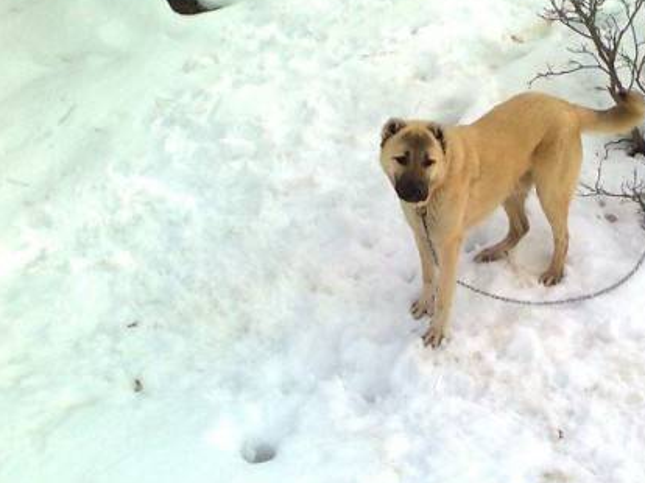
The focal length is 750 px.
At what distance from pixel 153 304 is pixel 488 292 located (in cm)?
199

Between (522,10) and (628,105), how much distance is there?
2.12 meters

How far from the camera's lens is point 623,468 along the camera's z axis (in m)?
3.23

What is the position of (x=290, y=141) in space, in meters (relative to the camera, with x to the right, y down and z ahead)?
(-0.21, -0.72, 5.35)

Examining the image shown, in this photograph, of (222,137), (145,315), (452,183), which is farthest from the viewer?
(222,137)

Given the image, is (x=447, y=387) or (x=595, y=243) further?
(x=595, y=243)

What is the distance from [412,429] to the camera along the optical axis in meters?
3.58

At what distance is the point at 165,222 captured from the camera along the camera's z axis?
506 cm

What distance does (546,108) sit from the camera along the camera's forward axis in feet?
13.8

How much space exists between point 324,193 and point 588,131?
1.75m

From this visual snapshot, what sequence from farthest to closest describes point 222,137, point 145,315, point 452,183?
point 222,137
point 145,315
point 452,183

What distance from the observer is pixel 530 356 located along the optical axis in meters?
3.91

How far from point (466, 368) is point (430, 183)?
1040 millimetres

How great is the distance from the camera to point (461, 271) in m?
4.63

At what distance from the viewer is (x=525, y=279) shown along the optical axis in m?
4.48

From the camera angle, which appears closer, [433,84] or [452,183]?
[452,183]

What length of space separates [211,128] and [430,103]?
162 centimetres

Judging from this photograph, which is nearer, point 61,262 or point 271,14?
point 61,262

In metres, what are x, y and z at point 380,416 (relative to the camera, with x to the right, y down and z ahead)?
(0.30, 0.86, 3.70)

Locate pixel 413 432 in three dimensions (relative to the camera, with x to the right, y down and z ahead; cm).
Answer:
(44, 91, 355)

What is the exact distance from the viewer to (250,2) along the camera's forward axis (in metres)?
6.54

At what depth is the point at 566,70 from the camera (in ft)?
17.8

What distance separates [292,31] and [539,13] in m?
2.04
